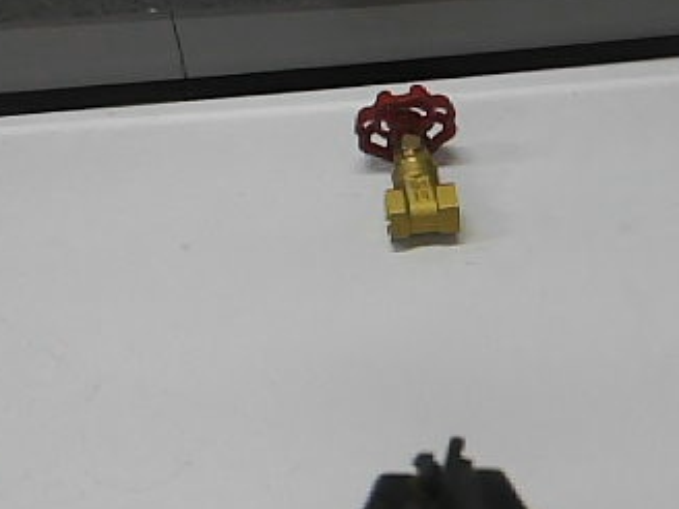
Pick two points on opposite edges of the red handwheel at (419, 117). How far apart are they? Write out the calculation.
Physical size ≈ 5.0 cm
Edges: (358, 132), (454, 109)
Apparent size = sqrt((454 - 358)^2 + (132 - 109)^2) = 99 px
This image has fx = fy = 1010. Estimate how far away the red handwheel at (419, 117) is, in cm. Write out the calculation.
Depth = focal length * physical size / apparent size = 1010 * 5.0 / 99 = 51.0 cm
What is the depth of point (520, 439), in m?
0.413
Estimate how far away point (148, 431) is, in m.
0.417
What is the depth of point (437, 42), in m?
0.571
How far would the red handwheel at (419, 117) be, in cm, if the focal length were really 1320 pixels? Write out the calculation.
Depth = focal length * physical size / apparent size = 1320 * 5.0 / 99 = 66.7 cm
